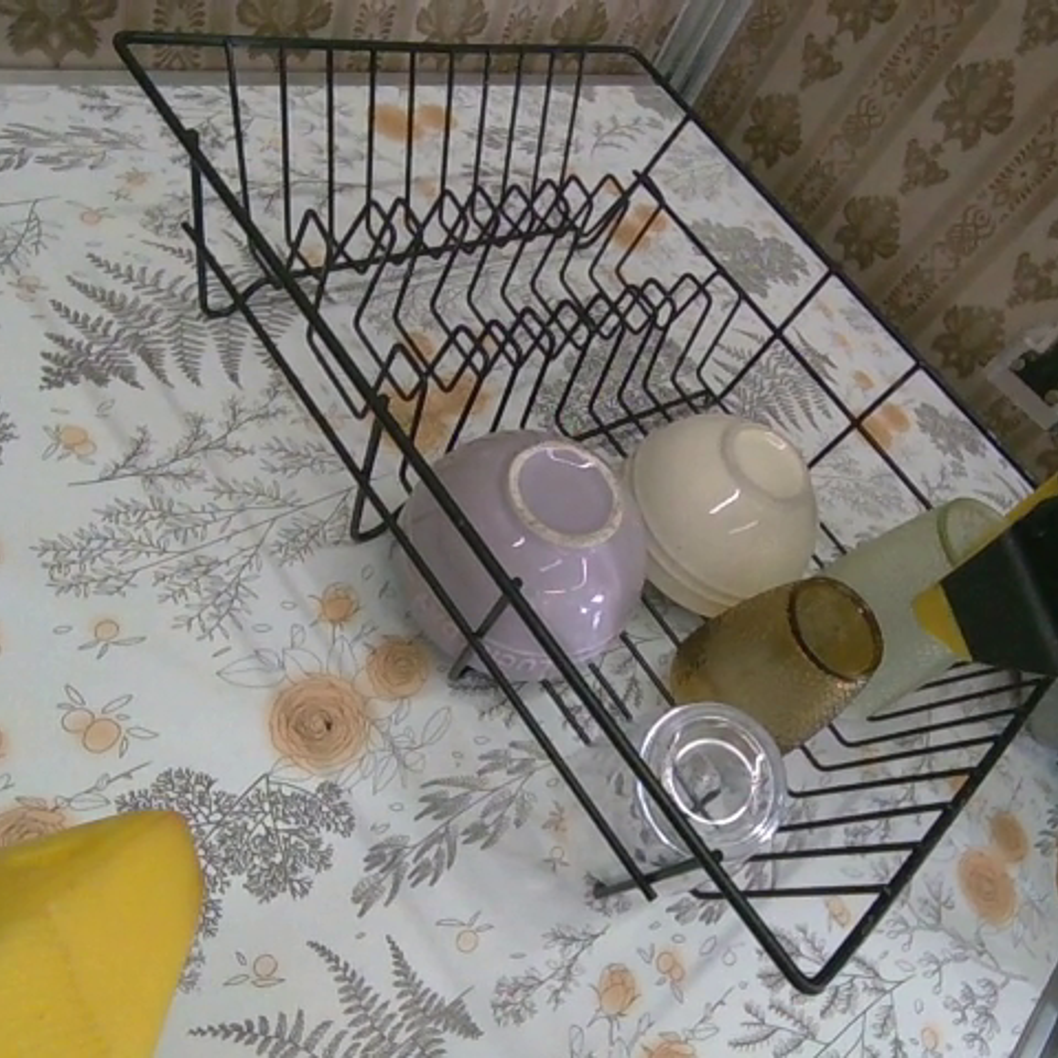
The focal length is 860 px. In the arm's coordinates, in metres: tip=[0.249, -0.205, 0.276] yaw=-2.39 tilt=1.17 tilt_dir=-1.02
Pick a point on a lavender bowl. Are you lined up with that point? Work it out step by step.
Lavender bowl: pixel (552, 512)
Where the gripper would land if lowered straight down: below the image
Gap right in the image ≈ 0.051 m
Gap up in the image ≈ 0.191 m
Image right, in the arm's axes = (cos(yaw), sin(yaw)) = (cos(-2.39), sin(-2.39)) = (-0.731, -0.683)
Image up, in the arm's axes = (-sin(yaw), cos(yaw)) = (0.683, -0.731)
Move = gap right × image right + gap up × image up = 0.051 × (-0.731, -0.683) + 0.191 × (0.683, -0.731) = (0.093, -0.174) m
Target = tip + move = (0.249, -0.205) + (0.093, -0.174) = (0.342, -0.379) m
Length of the move = √(0.093² + (-0.174)²) = 0.197 m
Lined up (within 0.02 m)? 0.197 ≥ 0.02, so no
